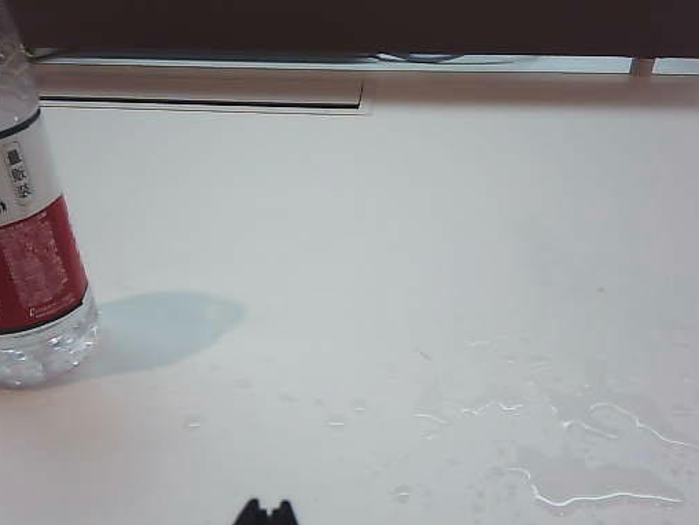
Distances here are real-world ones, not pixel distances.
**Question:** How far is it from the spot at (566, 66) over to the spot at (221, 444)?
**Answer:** 67.8 centimeters

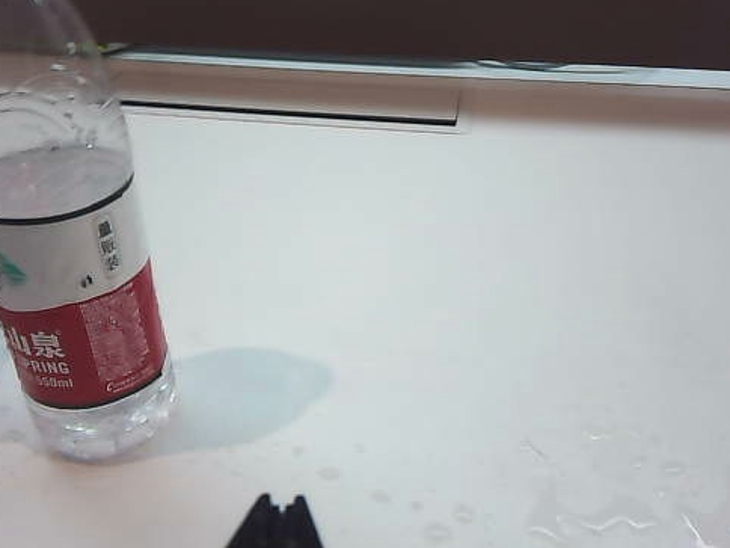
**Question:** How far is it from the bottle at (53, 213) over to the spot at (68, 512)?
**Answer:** 13.2 centimeters

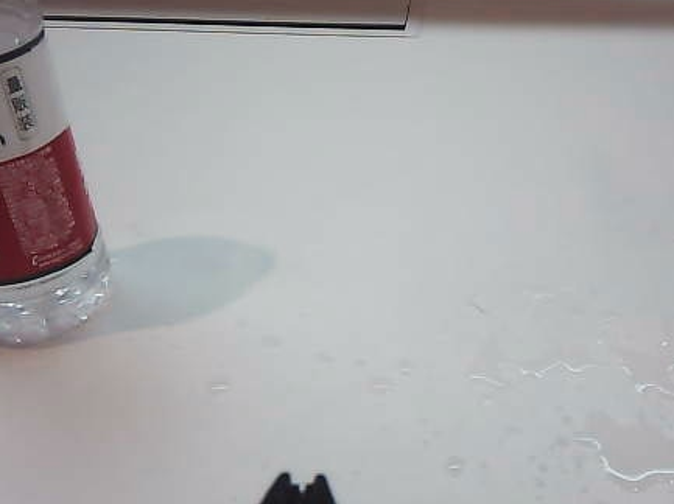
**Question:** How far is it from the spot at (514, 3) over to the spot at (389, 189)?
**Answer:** 38.5 centimeters

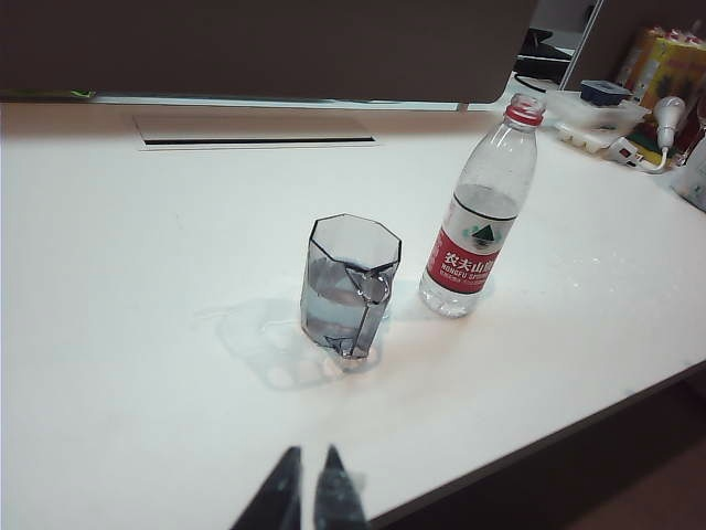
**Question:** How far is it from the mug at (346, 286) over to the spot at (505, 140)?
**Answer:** 18.8 centimeters

